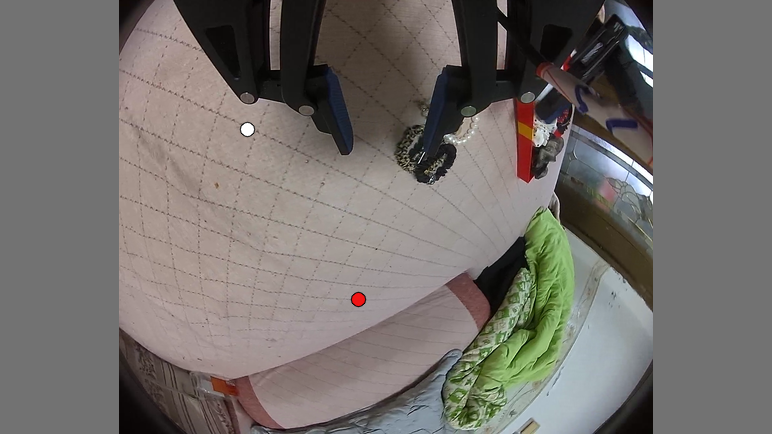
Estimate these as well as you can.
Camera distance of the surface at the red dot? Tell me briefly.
Depth: 12.1 inches.
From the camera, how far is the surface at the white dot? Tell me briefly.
Roughly 4.5 inches from the viewpoint.
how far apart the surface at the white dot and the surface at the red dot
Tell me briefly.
Best guess: 11.4 inches.
